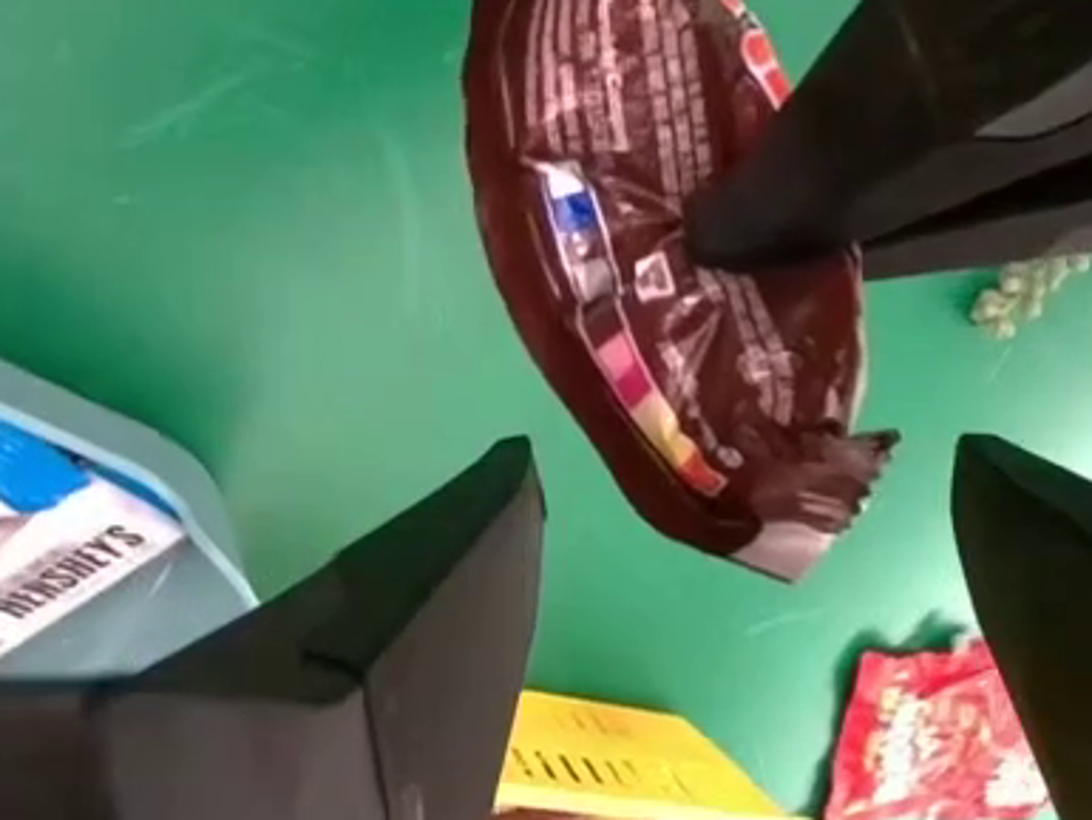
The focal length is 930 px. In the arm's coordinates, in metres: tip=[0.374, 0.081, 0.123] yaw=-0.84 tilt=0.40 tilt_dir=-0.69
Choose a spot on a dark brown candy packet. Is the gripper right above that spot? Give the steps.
Dark brown candy packet: at (653, 256)
Spot straight below the gripper: (741, 496)
Error right in the picture: about -0.005 m
Error up in the picture: about 0.026 m
Picture right, in the arm's axes = (cos(yaw), sin(yaw)) = (cos(-0.84), sin(-0.84)) = (0.667, -0.745)
Picture up, in the arm's axes = (-sin(yaw), cos(yaw)) = (0.745, 0.667)
Move = error right * picture right + error up * picture up = -0.005 * (0.667, -0.745) + 0.026 * (0.745, 0.667) = (0.016, 0.021) m
Goal = tip + move = (0.374, 0.081) + (0.016, 0.021) = (0.390, 0.102) m
Length of the move = sqrt(0.016^2 + 0.021^2) = 0.026 m
Lined up (within 0.02 m)? 0.026 >= 0.02, so no
